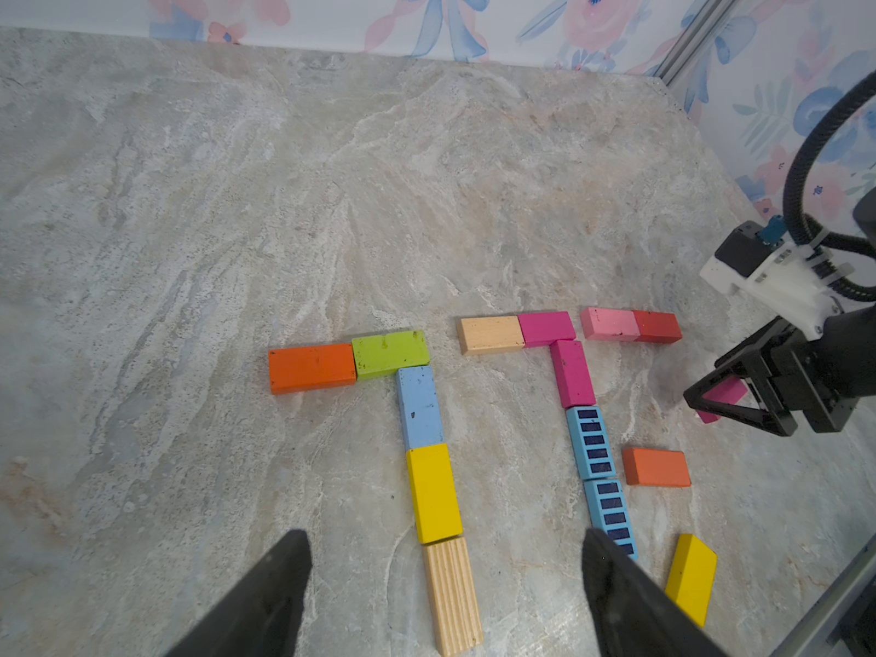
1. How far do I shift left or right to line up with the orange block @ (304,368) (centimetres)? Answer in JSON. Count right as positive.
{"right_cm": -10.8}
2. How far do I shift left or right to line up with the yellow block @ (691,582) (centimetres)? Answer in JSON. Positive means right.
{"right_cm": 20.0}
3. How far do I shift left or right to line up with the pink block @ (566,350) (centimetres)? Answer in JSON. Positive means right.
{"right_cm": 11.5}
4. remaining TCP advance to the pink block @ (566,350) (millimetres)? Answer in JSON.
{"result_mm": 249}
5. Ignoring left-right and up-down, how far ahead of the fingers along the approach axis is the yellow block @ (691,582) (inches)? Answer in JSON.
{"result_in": 4.7}
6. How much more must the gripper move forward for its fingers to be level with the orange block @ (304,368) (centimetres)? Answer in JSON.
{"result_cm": 17.4}
